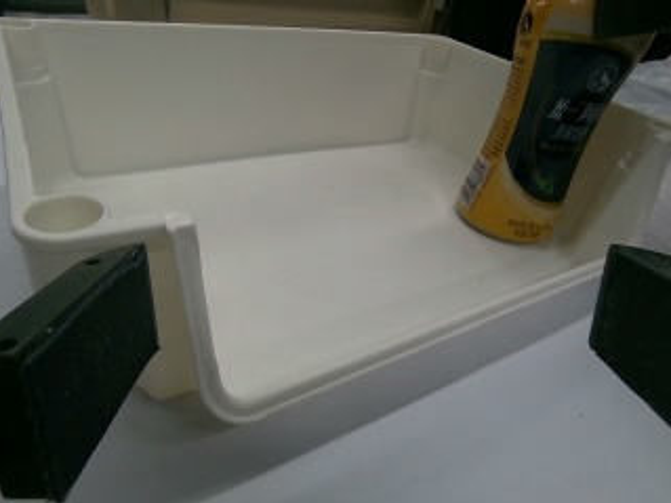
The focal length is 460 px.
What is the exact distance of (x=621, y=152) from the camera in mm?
252

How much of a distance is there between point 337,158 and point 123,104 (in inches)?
5.75

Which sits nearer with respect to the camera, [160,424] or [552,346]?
[160,424]

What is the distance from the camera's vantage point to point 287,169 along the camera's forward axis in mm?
311

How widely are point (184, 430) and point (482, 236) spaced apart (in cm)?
19.8

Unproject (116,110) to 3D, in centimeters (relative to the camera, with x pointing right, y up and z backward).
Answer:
(-12.3, 7.9, -25.3)

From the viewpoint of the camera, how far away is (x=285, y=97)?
1.002ft

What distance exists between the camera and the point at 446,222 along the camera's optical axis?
284 mm

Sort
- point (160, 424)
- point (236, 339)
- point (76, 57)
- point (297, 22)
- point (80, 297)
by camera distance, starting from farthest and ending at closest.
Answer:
point (297, 22) > point (76, 57) > point (236, 339) > point (160, 424) > point (80, 297)

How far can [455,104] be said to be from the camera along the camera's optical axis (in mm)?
350

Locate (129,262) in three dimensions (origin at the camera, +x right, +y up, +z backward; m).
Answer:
(-0.037, -0.002, -0.081)

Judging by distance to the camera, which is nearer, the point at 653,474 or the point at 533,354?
the point at 653,474

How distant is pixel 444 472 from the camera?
156 millimetres

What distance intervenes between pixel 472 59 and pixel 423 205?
0.400ft

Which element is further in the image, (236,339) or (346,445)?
(236,339)

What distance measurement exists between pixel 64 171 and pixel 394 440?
0.22 m

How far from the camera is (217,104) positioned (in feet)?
0.93

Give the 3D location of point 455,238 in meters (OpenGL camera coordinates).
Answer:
(0.070, 0.007, -0.270)

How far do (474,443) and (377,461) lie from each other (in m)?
0.04

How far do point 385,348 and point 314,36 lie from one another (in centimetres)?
22.5

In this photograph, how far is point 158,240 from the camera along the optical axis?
10.6 centimetres

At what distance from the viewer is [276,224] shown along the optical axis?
0.26 m

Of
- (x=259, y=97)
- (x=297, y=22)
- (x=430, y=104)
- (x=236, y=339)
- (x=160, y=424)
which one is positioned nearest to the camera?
(x=160, y=424)
